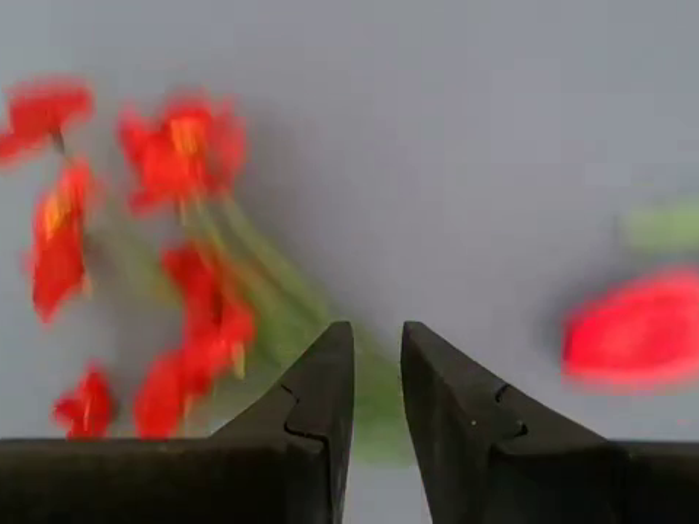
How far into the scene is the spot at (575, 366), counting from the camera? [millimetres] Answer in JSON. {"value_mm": 165}
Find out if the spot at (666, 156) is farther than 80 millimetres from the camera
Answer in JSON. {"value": true}
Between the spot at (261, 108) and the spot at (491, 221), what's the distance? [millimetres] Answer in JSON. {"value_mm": 91}
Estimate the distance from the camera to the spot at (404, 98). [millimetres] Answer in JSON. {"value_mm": 162}
